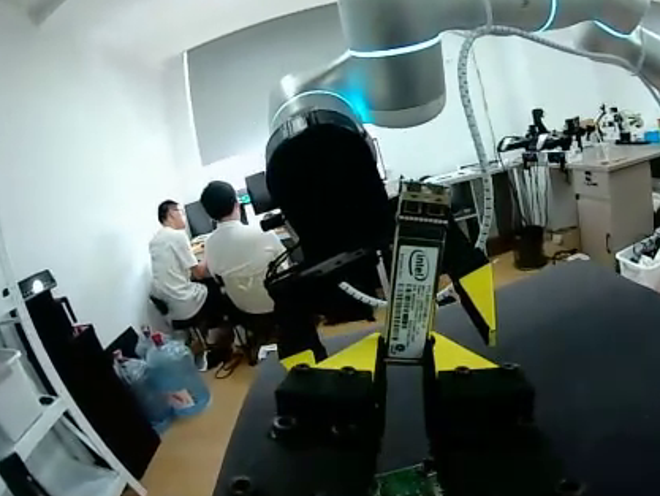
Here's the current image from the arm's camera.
**Question:** Give the depth of the optical module at (410,276) relative to the camera. (Unit: inches) No need to be exact. Reply in plain English.
**Answer:** Along the camera's viewing axis, the optical module at (410,276) is 4 inches out.

**Question:** From the optical module at (410,276), how far is the spot at (575,171) (inches)? No need to be exact. Reply in plain English.
**Answer:** The real-world distance between the optical module at (410,276) and the spot at (575,171) is approximately 82 inches.

**Question:** Tell me how far into the scene the spot at (483,327) sits, measured from the camera. (Unit: inches) No need to be exact. Reply in plain English.
**Answer:** The spot at (483,327) has a depth from the camera of 6 inches.

**Question:** Range to the spot at (166,349) (inches)? No need to be exact. Reply in plain English.
**Answer:** The picture puts the spot at (166,349) at a depth of 66 inches.

**Question:** Which is nearer to us in this shot, the spot at (575,171) or the spot at (152,281)? Reply in plain English.
**Answer:** When the spot at (575,171) and the spot at (152,281) are compared by distance to the camera, the closer is the spot at (575,171).

